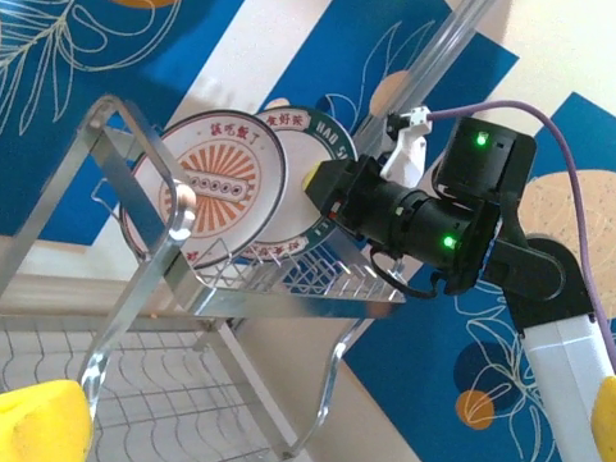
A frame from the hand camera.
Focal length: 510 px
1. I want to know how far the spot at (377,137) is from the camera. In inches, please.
37.1
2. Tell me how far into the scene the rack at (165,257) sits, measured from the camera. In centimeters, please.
41.7
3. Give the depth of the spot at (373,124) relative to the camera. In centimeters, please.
94.2
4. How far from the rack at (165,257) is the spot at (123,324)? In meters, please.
0.075
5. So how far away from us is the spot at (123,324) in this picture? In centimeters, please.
43.9
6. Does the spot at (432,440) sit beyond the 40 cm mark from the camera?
Yes
